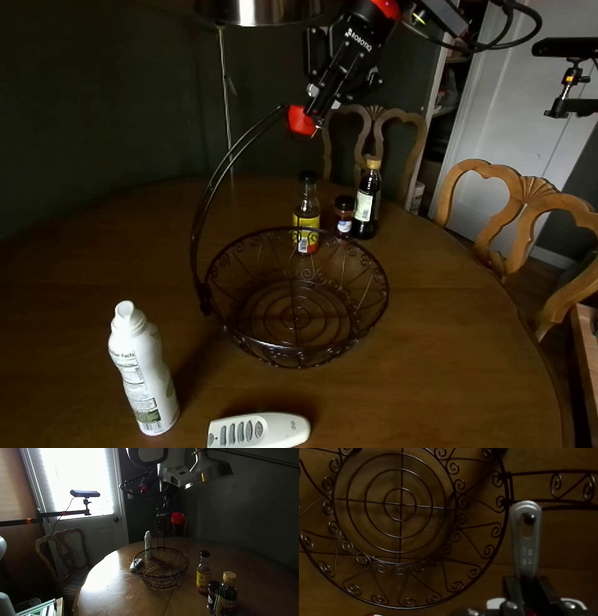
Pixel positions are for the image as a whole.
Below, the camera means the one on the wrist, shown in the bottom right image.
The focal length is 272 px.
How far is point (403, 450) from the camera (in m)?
0.449
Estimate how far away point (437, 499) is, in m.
0.496
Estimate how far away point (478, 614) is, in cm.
11.9
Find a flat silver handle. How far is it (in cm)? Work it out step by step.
Location: (526, 541)
Endpoints: (525, 500), (525, 576)
Span in the image = 576 - 500 = 76 px
True span ≈ 4.4 cm
Distance = focal length * true span / span in the image = 272 * 4.4 / 76 = 15.7 cm
